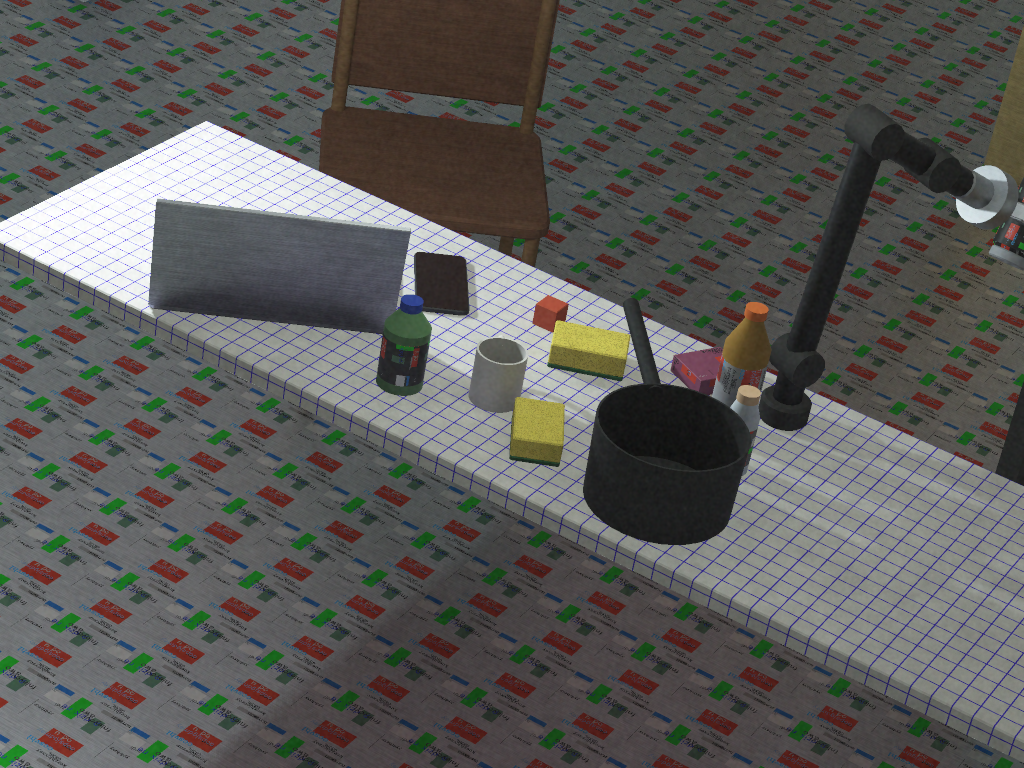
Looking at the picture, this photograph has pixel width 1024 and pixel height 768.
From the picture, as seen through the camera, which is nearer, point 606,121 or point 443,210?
point 443,210

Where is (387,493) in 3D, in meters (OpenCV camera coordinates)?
(-0.234, 0.206, 4.766)

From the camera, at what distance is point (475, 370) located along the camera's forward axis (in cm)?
338.6

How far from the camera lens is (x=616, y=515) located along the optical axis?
3.199 metres

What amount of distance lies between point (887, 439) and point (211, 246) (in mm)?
959

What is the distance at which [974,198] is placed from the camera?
134.98 inches

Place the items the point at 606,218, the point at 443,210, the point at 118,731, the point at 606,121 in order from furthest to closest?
the point at 606,121
the point at 606,218
the point at 443,210
the point at 118,731

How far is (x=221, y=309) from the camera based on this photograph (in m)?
3.483

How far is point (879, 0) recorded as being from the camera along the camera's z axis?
23.576ft

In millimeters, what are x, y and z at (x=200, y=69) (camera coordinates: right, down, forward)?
(-754, -761, 6148)

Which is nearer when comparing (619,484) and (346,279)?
(619,484)

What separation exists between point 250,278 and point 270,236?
3.58 inches

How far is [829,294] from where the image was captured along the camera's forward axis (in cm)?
337.8

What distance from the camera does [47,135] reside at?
5.745m

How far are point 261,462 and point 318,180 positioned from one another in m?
1.041

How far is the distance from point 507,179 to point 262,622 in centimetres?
105.4

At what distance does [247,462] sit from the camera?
478.0cm
